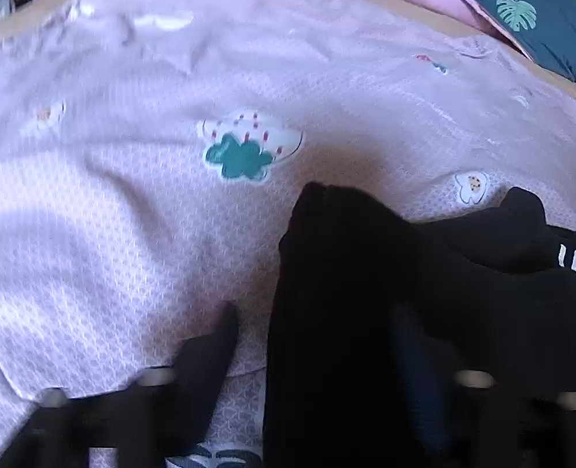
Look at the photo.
**Question:** How far away from the viewer does the point at (107,319) sit?
**Answer:** 12.6 centimeters

**Question:** Compute the depth of the point at (358,33) in camera coordinates.
**Answer:** 36.2 centimeters

**Question:** Estimate, in the real 3D scene, the distance from the point at (167,95) to the point at (107,319).
**Answer:** 16.3 centimeters

